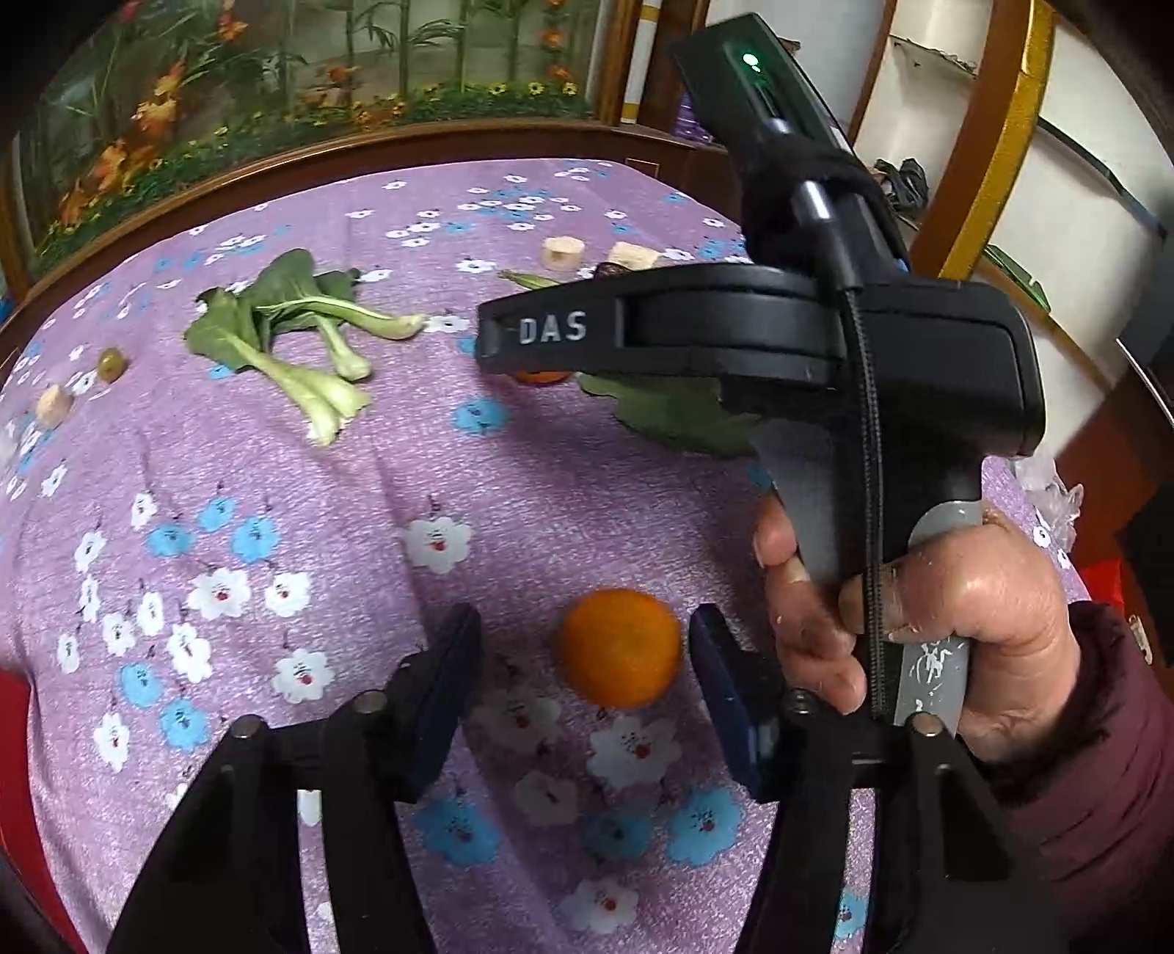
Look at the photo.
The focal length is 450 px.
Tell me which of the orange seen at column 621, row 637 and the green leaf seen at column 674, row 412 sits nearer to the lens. The orange
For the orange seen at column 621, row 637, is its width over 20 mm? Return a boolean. True
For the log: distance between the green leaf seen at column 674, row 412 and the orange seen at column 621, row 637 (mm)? 115 mm
